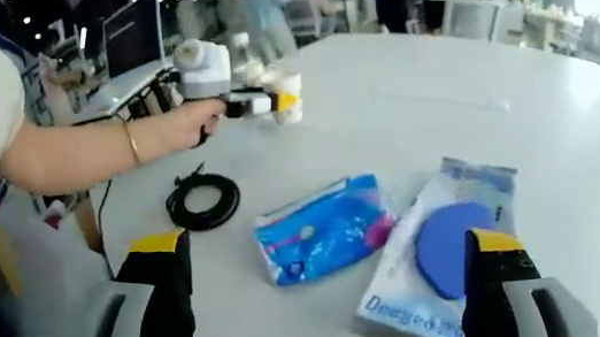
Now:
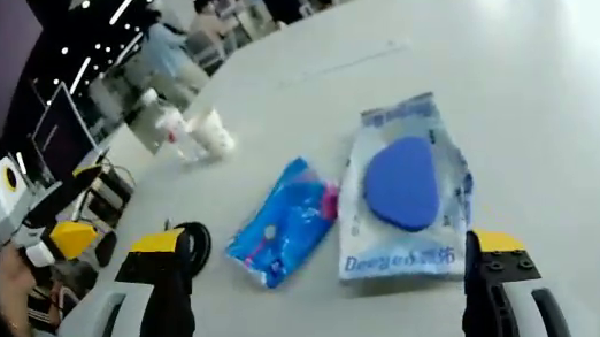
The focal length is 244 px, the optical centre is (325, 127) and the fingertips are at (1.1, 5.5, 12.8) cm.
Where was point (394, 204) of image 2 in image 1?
[439, 263]
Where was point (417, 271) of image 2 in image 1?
out of view
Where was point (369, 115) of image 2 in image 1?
[450, 163]
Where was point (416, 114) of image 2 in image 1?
[493, 184]
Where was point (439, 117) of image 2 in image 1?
[512, 198]
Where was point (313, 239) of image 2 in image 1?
[345, 260]
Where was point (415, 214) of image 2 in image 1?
[453, 283]
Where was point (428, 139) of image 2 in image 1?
[493, 214]
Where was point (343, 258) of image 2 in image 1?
[368, 294]
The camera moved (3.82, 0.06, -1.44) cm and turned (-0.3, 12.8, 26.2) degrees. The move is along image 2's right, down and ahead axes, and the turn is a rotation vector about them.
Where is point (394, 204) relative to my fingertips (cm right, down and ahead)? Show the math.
Same point in image 1: (439, 263)
Lens distortion: too large to triangulate
Depth by eye: about 20.6 cm
Right of the camera: about 6.2 cm
Down from the camera: about 6.9 cm
From the fingertips = (right, down, depth) - fingertips = (6.2, 6.9, 20.6) - (1.1, 5.5, 12.8) = (5.1, 1.4, 7.8) cm
If I closed now, would that point be between the fingertips? no
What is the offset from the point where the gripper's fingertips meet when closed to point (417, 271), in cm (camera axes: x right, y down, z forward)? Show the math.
Same point in image 1: out of view, so can't triangulate
Depth by eye: about 14.4 cm
Right of the camera: about 6.6 cm
Down from the camera: about 10.4 cm
From the fingertips = (right, down, depth) - fingertips = (6.6, 10.4, 14.4) - (1.1, 5.5, 12.8) = (5.5, 4.9, 1.6) cm
If I closed now, would that point be between the fingertips? no
